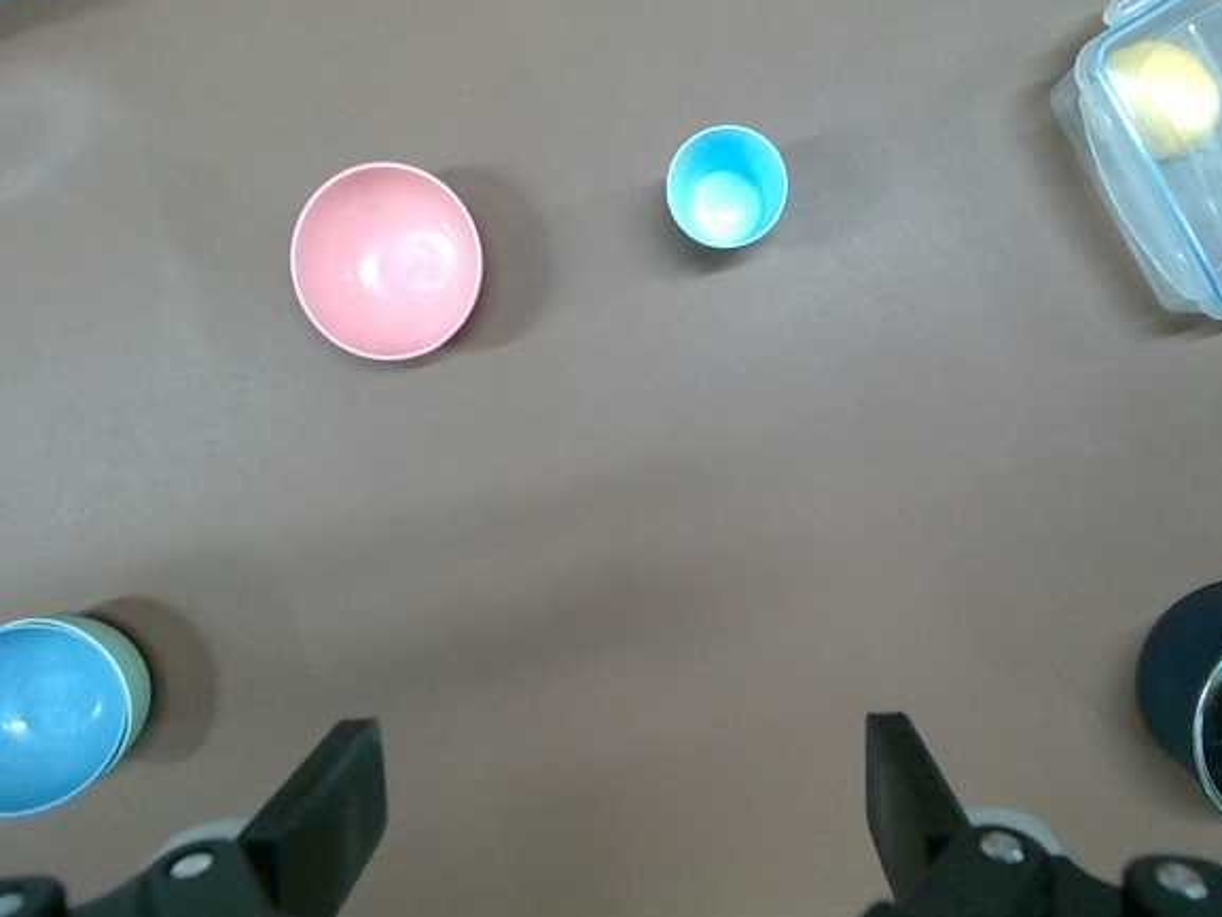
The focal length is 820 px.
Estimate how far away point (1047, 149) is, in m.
0.58
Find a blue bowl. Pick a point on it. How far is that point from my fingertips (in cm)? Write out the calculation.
Where the fingertips would meet: pixel (628, 725), depth ≈ 16.4 cm
Blue bowl: pixel (727, 178), depth ≈ 59.2 cm
Forward = object depth − fingertip depth = 59.2 − 16.4 = 42.8 cm
Right of the fingertips ≈ 4.3 cm
Down from the fingertips ≈ -23.9 cm
Total distance = √(forward² + right² + down²) = √(42.8² + 4.3² + (-23.9)²) = 49.2 cm
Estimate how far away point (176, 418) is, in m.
0.64
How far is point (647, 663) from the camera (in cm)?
63.3
